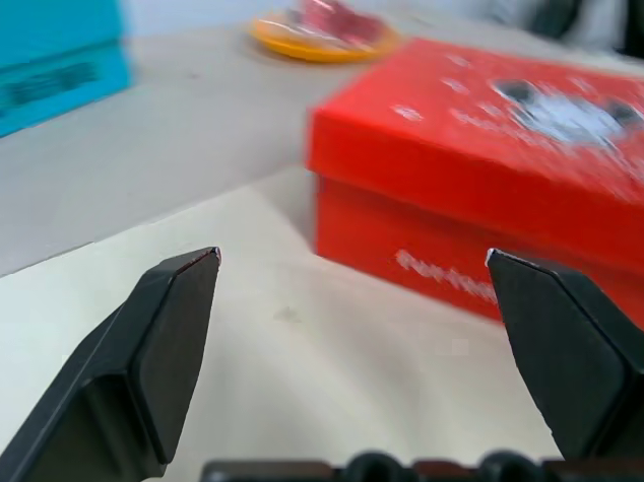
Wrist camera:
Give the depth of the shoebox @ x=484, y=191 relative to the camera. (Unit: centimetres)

About 15.1 cm.

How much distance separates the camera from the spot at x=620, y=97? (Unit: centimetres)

About 20.6 cm.

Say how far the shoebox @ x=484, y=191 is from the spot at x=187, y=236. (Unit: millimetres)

About 153 mm.

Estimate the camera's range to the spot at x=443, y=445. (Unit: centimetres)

About 13.9 cm.

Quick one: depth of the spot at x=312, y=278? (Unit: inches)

About 8.0 in.

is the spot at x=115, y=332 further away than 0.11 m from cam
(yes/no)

No.

